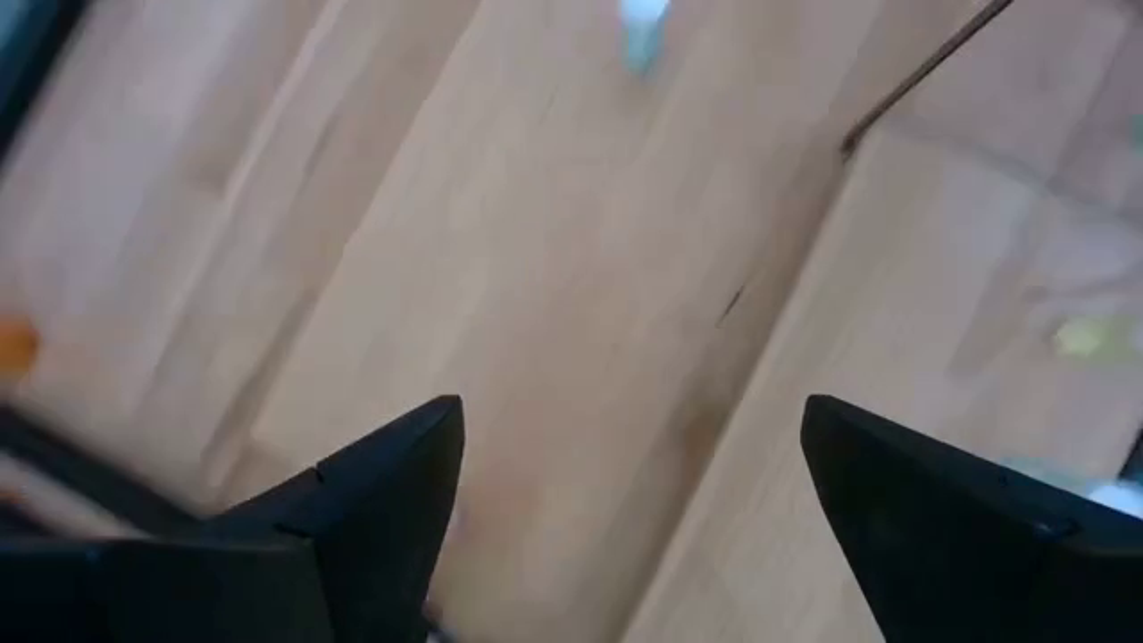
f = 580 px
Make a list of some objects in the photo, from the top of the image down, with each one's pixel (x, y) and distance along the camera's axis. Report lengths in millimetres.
- wooden board: [933, 295], 318 mm
- yellow-green object: [1108, 336], 311 mm
- orange object: [18, 336], 385 mm

